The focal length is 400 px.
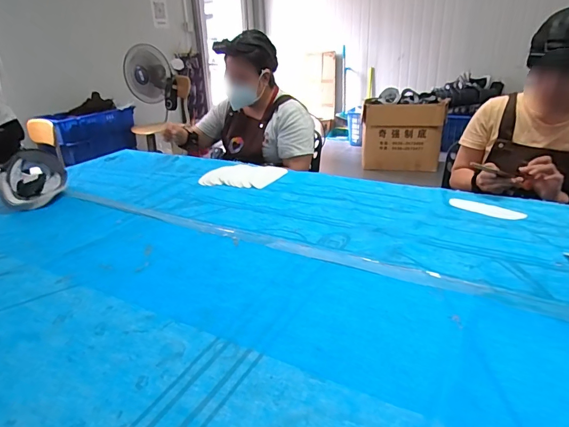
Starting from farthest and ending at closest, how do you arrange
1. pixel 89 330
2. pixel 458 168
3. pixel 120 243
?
pixel 458 168, pixel 120 243, pixel 89 330

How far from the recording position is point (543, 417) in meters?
0.469

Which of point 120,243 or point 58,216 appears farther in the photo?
point 58,216

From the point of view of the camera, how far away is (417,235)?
87.7cm

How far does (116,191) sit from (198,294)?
2.265 feet

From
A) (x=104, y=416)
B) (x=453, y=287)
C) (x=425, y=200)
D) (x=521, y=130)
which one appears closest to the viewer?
(x=104, y=416)

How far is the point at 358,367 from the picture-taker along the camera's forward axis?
0.542 meters

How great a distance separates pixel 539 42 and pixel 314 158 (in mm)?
927

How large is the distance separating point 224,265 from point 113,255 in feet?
0.876

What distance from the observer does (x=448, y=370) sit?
522 mm

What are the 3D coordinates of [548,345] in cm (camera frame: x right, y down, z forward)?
(36.0, 18.0, 57.3)

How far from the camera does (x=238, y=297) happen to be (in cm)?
68.9

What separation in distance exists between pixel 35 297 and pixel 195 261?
0.308 metres

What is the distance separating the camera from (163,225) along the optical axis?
98.1cm

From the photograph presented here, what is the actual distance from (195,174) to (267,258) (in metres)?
0.637

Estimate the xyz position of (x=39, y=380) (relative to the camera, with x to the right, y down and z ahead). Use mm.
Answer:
(-341, 232, 531)

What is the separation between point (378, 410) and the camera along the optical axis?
1.582 ft

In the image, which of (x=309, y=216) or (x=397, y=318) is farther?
(x=309, y=216)

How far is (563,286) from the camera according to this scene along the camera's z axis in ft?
2.318

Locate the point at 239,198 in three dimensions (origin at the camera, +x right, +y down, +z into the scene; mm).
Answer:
(-130, -44, 1134)

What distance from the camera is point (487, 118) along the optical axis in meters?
1.272

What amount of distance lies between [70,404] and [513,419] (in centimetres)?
53.4

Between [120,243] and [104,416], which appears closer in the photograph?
[104,416]
